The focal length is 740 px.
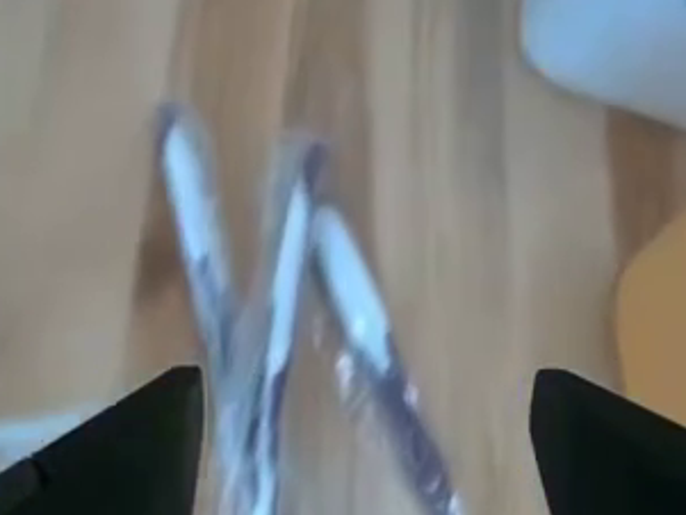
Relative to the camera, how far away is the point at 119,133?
0.824 feet

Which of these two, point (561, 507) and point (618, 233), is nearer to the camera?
point (561, 507)

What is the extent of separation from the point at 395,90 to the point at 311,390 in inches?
4.76

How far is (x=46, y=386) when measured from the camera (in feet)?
0.712

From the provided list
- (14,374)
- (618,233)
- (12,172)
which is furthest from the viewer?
(618,233)

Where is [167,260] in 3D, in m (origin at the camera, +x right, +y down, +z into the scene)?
(-0.058, 0.001, 0.240)

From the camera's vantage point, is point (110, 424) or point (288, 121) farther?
point (288, 121)

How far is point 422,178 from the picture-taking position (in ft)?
0.903

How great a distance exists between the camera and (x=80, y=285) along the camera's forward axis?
0.755ft

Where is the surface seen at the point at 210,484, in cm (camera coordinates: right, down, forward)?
(-4.0, 6.8, 21.8)

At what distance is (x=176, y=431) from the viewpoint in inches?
3.50

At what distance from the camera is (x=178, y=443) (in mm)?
90

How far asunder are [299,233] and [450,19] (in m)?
0.119

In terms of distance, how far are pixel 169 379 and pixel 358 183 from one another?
0.176 metres

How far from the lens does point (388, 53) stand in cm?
29.1

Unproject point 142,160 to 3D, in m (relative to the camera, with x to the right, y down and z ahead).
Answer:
(-0.069, -0.033, 0.250)

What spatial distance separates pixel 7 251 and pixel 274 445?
4.07 inches

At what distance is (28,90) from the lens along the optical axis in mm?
248

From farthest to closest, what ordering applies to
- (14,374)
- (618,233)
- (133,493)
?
(618,233)
(14,374)
(133,493)

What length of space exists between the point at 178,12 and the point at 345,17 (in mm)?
64

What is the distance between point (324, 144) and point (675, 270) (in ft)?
0.405

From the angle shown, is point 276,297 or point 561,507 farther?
point 276,297

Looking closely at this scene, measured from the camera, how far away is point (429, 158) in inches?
10.99
